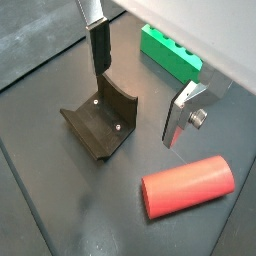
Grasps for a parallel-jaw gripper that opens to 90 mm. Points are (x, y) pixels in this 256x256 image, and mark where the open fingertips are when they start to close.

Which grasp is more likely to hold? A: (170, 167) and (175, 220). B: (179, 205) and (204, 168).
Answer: A

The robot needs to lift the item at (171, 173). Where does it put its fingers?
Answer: [[176, 163], [194, 215]]

